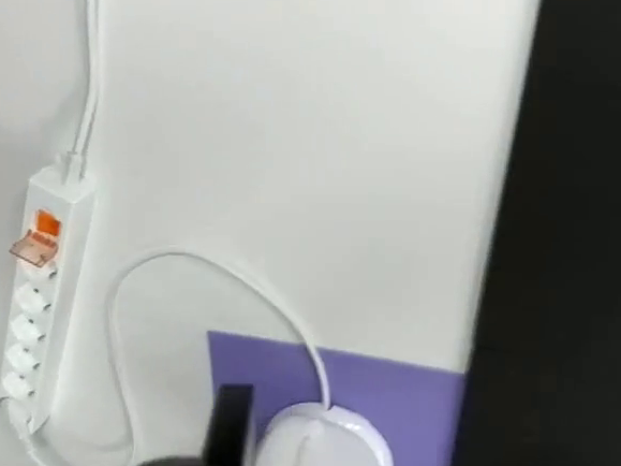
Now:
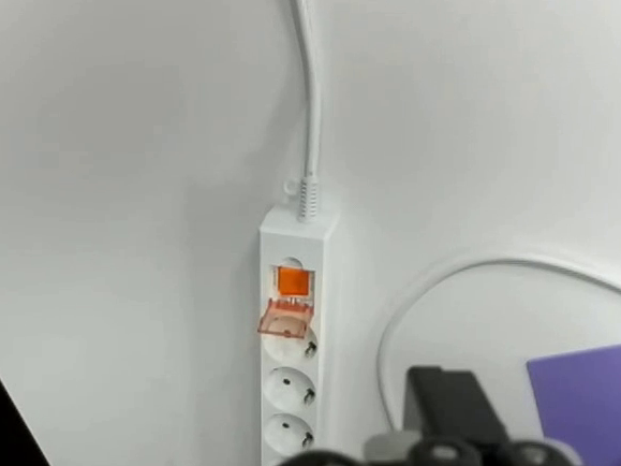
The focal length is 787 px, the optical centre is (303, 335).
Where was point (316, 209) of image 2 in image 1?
[77, 178]
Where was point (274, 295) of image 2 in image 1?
[33, 228]
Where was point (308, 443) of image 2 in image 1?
[43, 340]
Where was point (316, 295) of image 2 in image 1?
[61, 239]
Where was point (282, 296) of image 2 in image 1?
[39, 231]
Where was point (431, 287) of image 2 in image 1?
[152, 258]
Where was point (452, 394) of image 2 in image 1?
on the gripper
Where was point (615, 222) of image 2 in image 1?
[275, 258]
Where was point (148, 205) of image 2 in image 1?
out of view
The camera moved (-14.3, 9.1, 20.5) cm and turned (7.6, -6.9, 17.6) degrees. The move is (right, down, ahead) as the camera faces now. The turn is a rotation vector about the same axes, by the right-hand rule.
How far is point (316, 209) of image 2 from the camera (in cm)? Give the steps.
In image 1: (77, 178)
Lens distortion: small
With the camera's turn undone = (77, 178) rotated by (-7.6, 6.9, -17.6) degrees = (158, 344)
Disparity in x = 158 − 316 = -158 px
Pixels from centre = 158 − 303 = -145 px
Depth = (focal length × move right − pixels from centre × move ahead) ÷ disparity = (787 × (-14.3) − (-145) × 20.5) ÷ (-158) = (-11254.1 − (-2972.5)) ÷ (-158) = -8281.6 ÷ (-158) = 52.4 cm
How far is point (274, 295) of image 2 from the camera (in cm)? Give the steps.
In image 1: (33, 228)
Lens distortion: small
With the camera's turn undone = (33, 228) rotated by (-7.6, 6.9, -17.6) degrees = (131, 403)
Disparity in x = 131 − 274 = -143 px
Pixels from centre = 131 − 303 = -172 px
Depth = (focal length × move right − pixels from centre × move ahead) ÷ disparity = (787 × (-14.3) − (-172) × 20.5) ÷ (-143) = (-11254.1 − (-3526)) ÷ (-143) = -7728.1 ÷ (-143) = 54.0 cm
